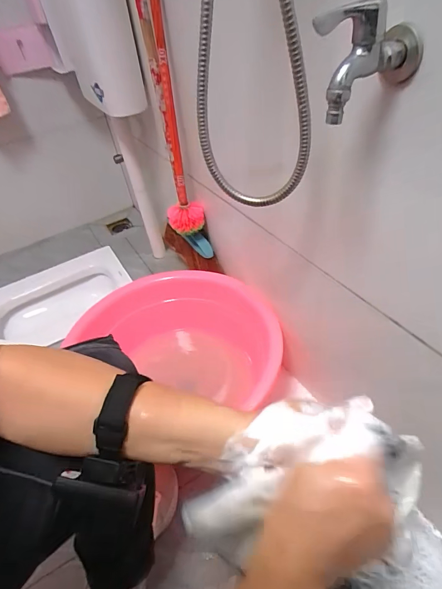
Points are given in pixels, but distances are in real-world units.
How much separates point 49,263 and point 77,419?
126.9 cm

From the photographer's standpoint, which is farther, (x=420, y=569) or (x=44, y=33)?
(x=44, y=33)

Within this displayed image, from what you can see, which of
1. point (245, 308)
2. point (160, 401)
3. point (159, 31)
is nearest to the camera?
point (160, 401)

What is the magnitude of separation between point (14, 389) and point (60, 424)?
49 millimetres

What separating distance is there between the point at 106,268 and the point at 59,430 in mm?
1106

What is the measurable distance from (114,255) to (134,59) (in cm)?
70.2

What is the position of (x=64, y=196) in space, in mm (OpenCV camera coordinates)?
(-663, -414, 1536)

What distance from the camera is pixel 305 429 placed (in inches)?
11.27

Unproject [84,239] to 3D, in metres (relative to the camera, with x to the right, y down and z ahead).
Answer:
(-0.587, -0.238, 1.559)

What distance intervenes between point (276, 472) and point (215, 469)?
5.3 centimetres

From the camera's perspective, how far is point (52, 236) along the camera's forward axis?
5.129 ft

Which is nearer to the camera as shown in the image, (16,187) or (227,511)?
(227,511)

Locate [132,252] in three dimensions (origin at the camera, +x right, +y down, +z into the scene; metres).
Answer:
(-0.345, -0.163, 1.410)

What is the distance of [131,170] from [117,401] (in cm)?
105.8

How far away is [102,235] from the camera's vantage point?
1564 mm

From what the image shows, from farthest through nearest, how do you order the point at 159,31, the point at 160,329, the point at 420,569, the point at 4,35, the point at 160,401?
the point at 4,35
the point at 160,329
the point at 159,31
the point at 420,569
the point at 160,401

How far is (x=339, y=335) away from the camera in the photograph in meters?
0.757

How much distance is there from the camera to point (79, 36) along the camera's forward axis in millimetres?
979

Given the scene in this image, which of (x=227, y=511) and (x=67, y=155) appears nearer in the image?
(x=227, y=511)

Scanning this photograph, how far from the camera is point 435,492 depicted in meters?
0.675

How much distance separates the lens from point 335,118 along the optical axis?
1.107ft

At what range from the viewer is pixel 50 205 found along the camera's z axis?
1.515 metres

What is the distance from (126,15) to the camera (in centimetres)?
78.9
